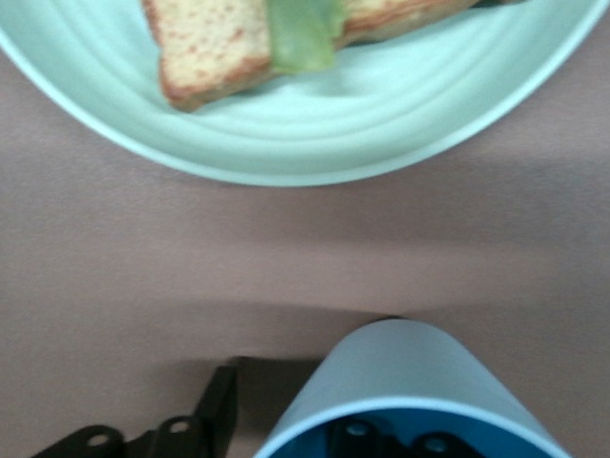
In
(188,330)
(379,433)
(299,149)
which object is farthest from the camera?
(188,330)

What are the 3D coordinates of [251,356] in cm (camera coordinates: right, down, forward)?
(-2.0, 4.7, 16.3)

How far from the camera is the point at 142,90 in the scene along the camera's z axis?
13.9 cm

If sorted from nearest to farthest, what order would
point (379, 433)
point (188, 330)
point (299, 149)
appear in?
1. point (379, 433)
2. point (299, 149)
3. point (188, 330)

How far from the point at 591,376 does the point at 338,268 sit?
10.1 centimetres

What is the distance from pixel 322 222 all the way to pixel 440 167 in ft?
0.145

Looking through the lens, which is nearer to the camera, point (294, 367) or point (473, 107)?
point (473, 107)

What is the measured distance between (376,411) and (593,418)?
81mm

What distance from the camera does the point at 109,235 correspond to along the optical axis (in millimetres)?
158

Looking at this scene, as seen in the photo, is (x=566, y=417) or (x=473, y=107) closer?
(x=473, y=107)

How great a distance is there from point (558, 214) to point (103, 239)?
16.0 centimetres

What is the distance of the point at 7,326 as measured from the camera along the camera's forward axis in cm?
16.4

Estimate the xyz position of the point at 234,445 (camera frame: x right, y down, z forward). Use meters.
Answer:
(-0.027, 0.083, 0.168)

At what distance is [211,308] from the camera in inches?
6.32

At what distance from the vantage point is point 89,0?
0.138 m

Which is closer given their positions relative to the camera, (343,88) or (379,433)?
(379,433)

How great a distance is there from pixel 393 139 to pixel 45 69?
10.2 centimetres

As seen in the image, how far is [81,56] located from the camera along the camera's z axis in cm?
13.5

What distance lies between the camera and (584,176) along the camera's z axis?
0.151 m

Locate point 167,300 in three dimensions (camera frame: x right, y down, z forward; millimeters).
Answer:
(-50, 26, 161)

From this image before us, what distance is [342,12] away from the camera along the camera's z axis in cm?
11.4

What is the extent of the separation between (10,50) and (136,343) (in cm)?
10.2

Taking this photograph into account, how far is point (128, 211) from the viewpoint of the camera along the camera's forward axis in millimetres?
157
